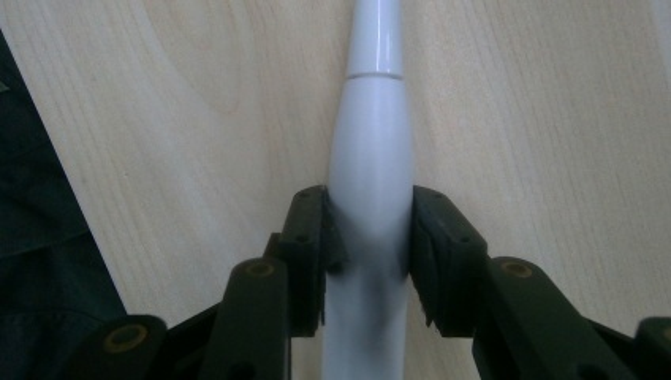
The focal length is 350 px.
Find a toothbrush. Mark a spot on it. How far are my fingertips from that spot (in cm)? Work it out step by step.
Where the fingertips would meet: pixel (362, 210), depth: about 11.2 cm
Toothbrush: pixel (371, 151), depth: about 8.1 cm
Ahead = object depth - fingertip depth = 8.1 - 11.2 = -3.1 cm
Right of the fingertips: about 0.0 cm
Down from the fingertips: about -1.6 cm
Distance = sqrt(ahead^2 + right^2 + down^2) = sqrt((-3.1)^2 + 0.0^2 + (-1.6)^2) = 3.5 cm
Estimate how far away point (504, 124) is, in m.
0.109
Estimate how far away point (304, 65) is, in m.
0.109
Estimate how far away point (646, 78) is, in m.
0.104
